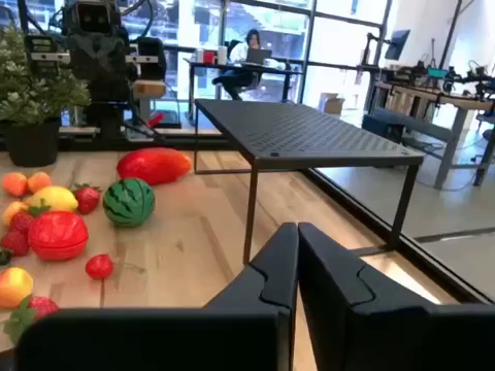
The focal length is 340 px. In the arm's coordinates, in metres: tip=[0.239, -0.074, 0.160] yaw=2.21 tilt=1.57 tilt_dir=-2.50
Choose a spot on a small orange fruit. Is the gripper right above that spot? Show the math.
Small orange fruit: at (18, 206)
Spot straight below the gripper: below the picture
Gap right in the picture ≈ -0.296 m
Gap up in the picture ≈ 0.260 m
Picture right, in the arm's axes = (cos(yaw), sin(yaw)) = (cos(2.21), sin(2.21)) = (-0.597, 0.803)
Picture up, in the arm's axes = (-sin(yaw), cos(yaw)) = (-0.803, -0.597)
Move = gap right * picture right + gap up * picture up = -0.296 * (-0.597, 0.803) + 0.260 * (-0.803, -0.597) = (-0.032, -0.393) m
Target = tip + move = (0.239, -0.074) + (-0.032, -0.393) = (0.207, -0.467) m
Length of the move = sqrt((-0.032)^2 + (-0.393)^2) = 0.394 m
Lined up (within 0.02 m)? 0.394 >= 0.02, so no
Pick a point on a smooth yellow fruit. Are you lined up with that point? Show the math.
Smooth yellow fruit: at (59, 197)
Spot straight below the gripper: below the picture
Gap right in the picture ≈ -0.258 m
Gap up in the picture ≈ 0.278 m
Picture right, in the arm's axes = (cos(yaw), sin(yaw)) = (cos(2.21), sin(2.21)) = (-0.597, 0.803)
Picture up, in the arm's axes = (-sin(yaw), cos(yaw)) = (-0.803, -0.597)
Move = gap right * picture right + gap up * picture up = -0.258 * (-0.597, 0.803) + 0.278 * (-0.803, -0.597) = (-0.069, -0.373) m
Target = tip + move = (0.239, -0.074) + (-0.069, -0.373) = (0.170, -0.447) m
Length of the move = sqrt((-0.069)^2 + (-0.373)^2) = 0.379 m
Lined up (within 0.02 m)? 0.379 >= 0.02, so no
